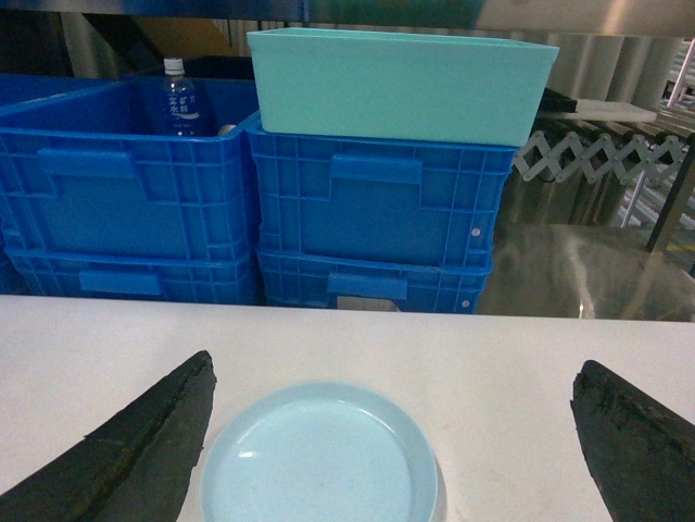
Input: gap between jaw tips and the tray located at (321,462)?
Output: Around 11.9 in
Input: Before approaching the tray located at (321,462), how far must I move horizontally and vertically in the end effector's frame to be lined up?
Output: 1.5 in left, 10.0 in down
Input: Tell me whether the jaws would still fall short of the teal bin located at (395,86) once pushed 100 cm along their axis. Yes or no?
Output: No
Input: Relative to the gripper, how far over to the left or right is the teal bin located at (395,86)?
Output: 1.2 in right
